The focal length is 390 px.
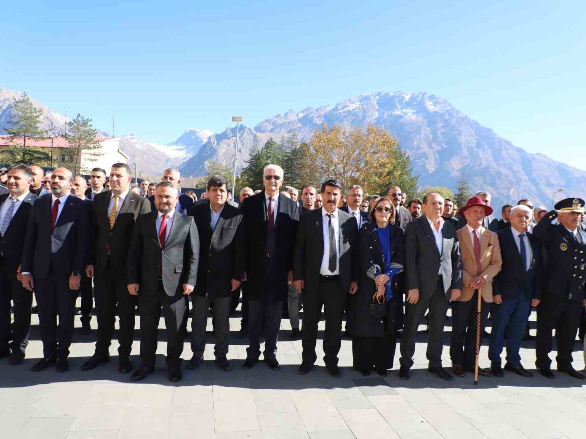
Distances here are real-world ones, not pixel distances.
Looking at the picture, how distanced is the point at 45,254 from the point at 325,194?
319cm

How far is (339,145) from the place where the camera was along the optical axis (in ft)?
103

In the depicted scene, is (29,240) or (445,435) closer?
(445,435)

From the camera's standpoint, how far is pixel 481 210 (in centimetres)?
474

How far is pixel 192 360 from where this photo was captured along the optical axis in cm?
452

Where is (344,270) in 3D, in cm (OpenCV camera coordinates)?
(59, 58, 444)

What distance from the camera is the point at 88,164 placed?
55.3 m

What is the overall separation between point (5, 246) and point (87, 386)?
196 centimetres

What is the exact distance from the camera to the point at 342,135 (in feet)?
106

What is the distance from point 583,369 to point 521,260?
6.04 feet

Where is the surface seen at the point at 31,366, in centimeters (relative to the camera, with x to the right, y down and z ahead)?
(-294, 165, 440)

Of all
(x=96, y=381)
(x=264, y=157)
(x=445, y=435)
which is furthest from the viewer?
(x=264, y=157)

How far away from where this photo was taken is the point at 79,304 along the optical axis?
287 inches

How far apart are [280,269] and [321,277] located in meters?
0.50

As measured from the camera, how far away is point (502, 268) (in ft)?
15.7

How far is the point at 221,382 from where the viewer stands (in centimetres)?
415

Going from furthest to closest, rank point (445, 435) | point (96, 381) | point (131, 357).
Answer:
point (131, 357), point (96, 381), point (445, 435)

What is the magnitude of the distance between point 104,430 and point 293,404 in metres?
1.64

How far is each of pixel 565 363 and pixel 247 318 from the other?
13.9ft

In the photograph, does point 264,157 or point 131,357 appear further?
point 264,157

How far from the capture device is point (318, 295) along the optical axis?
4541 mm

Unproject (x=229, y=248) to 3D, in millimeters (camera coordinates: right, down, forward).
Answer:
(-733, 341, 4518)

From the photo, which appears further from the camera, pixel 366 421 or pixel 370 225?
pixel 370 225
